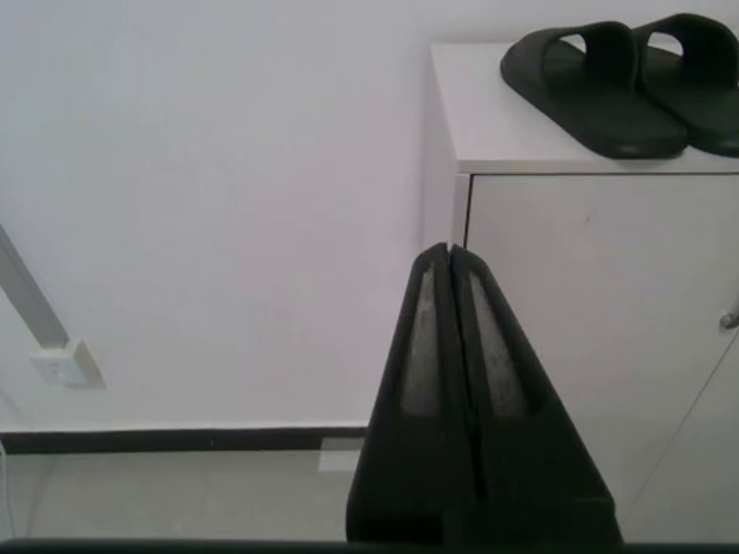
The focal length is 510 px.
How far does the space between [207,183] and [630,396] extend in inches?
19.75

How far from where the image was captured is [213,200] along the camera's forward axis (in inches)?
23.78

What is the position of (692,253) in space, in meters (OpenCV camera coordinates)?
(0.223, -0.017, 0.323)

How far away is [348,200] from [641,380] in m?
0.369

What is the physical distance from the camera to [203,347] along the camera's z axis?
759mm

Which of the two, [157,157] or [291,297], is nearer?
[157,157]

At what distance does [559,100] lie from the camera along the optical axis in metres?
0.317

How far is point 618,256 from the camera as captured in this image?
32.3cm

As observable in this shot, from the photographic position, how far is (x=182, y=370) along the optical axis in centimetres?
79.1

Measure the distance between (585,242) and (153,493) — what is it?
85.0 centimetres

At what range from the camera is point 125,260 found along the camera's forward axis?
2.164ft

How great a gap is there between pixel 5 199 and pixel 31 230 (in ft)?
0.145

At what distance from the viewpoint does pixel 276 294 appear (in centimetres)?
69.2

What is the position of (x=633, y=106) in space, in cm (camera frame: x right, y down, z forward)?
(17.4, -11.2, 31.2)

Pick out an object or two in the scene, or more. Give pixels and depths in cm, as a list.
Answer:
- cabinet [610,293]: 34.4 cm

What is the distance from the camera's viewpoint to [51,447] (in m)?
0.905

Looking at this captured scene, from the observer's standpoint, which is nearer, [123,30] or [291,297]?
[123,30]

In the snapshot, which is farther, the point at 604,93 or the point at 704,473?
the point at 704,473
